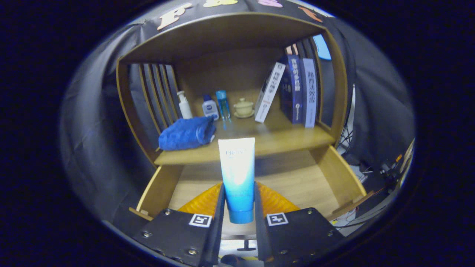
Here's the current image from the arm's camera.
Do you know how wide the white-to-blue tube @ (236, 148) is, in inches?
1.2 inches

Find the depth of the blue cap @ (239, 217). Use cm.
10.4 centimeters

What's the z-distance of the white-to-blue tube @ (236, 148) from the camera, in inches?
4.4 inches

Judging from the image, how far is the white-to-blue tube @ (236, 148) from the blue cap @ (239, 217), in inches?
3.4 inches

